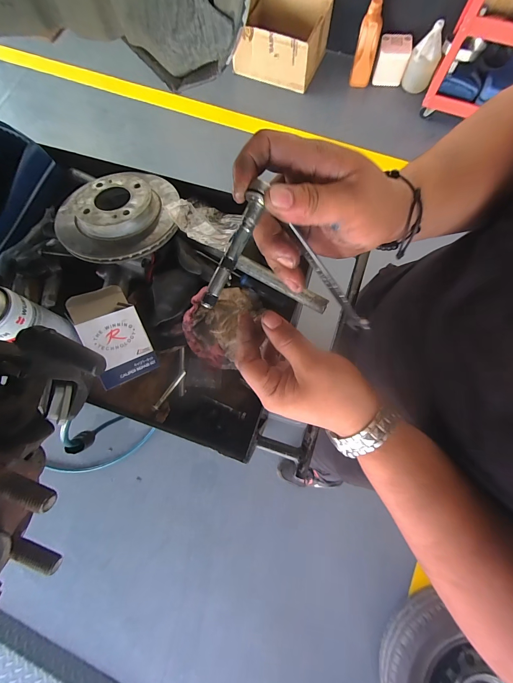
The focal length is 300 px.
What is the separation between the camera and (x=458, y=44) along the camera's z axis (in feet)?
4.04

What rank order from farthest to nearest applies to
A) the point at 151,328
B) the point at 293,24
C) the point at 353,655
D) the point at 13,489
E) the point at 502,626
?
1. the point at 293,24
2. the point at 353,655
3. the point at 151,328
4. the point at 502,626
5. the point at 13,489

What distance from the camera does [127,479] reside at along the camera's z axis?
49.05 inches

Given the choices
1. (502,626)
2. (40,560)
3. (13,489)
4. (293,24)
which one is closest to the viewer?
(13,489)

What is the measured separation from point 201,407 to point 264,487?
983 millimetres

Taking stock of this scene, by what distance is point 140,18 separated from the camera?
0.20 m

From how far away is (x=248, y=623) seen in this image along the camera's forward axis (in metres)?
1.15

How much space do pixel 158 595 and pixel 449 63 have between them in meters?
2.55

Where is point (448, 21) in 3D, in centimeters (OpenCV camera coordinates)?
(87.9, -146.8, 135.0)

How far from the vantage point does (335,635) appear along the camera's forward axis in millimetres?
1115

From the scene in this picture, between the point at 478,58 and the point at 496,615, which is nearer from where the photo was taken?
the point at 496,615

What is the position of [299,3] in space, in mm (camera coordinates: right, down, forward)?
(212, -1656, 1444)

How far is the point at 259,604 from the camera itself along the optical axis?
46.30 inches

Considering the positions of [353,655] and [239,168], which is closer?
[239,168]

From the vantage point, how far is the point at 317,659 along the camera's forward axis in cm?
110.3

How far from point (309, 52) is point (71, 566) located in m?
2.51

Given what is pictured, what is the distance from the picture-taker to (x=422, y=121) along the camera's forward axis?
1.53 meters

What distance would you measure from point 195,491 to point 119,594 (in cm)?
44.3

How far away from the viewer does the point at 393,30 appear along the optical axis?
148.2 cm

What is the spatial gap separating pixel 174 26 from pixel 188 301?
35.3 cm

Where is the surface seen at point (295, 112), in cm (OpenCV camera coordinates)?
(21.2, -125.4, 161.3)

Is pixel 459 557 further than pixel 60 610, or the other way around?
pixel 60 610

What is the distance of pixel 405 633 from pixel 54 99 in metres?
2.94
